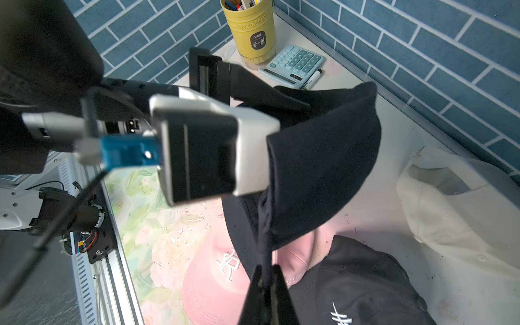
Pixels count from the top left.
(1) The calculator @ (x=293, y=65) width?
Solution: 0.122 m
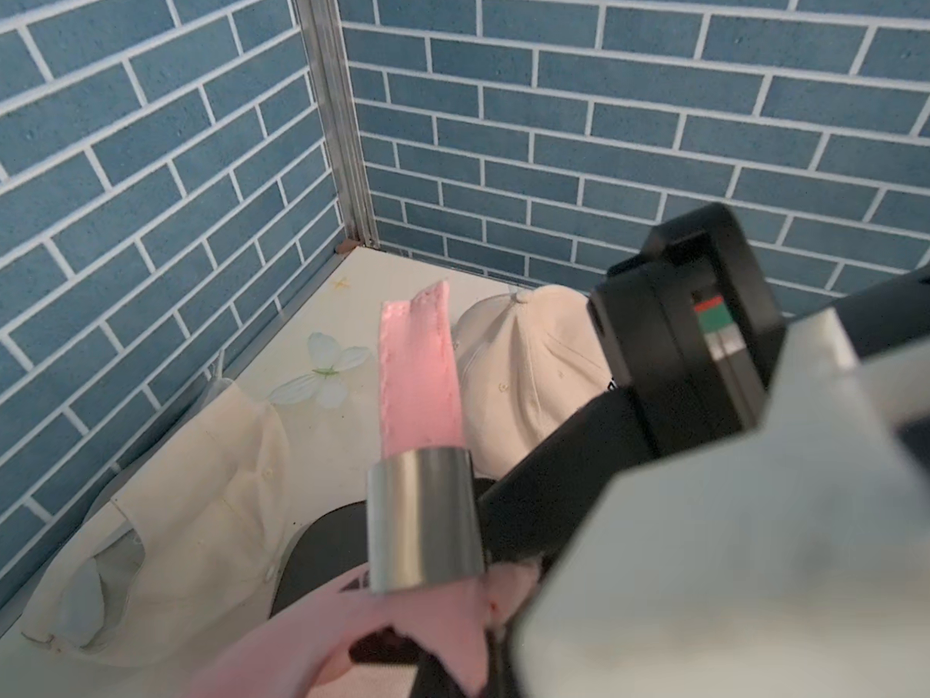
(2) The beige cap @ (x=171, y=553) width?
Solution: 0.117 m
